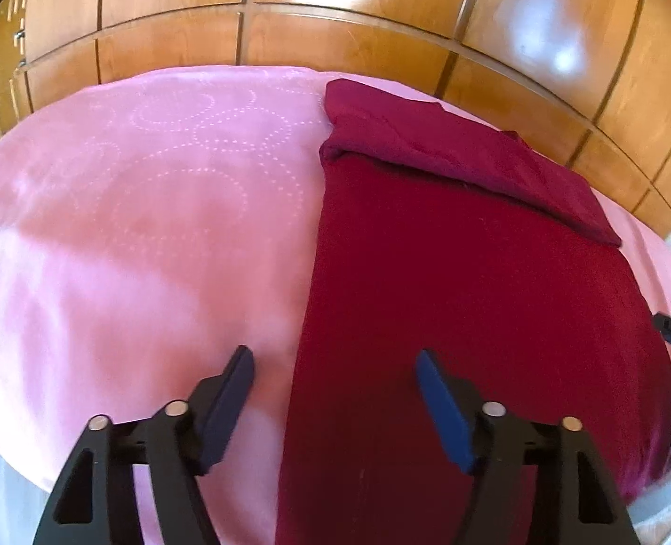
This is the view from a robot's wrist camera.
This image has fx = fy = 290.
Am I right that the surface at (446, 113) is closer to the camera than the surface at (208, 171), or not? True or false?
False.
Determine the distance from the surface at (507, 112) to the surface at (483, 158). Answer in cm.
35.4cm.
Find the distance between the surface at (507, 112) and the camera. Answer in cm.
45.3cm.
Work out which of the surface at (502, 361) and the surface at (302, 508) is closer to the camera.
The surface at (302, 508).
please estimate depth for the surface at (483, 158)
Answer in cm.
25.6cm.
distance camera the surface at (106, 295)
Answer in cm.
11.4cm.
